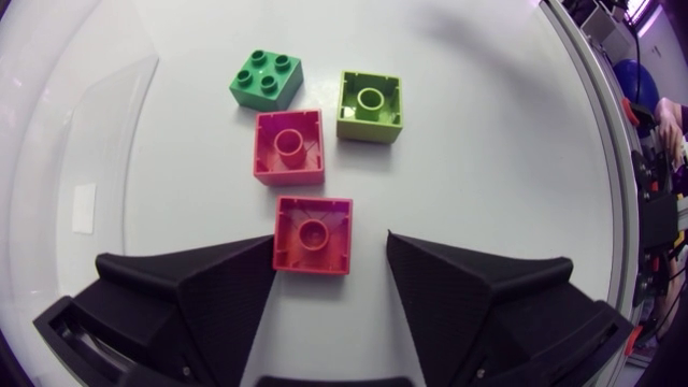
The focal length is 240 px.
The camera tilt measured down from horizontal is 78°.
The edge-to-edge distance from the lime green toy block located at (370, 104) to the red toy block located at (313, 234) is 3 centimeters.
